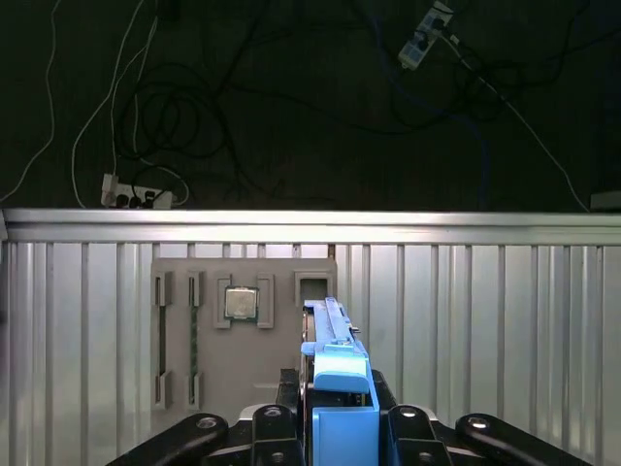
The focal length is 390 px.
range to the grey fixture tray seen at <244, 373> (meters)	0.43
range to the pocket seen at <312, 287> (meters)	0.43
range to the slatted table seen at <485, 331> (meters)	0.44
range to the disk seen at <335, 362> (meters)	0.13
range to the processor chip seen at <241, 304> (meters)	0.41
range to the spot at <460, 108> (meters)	1.27
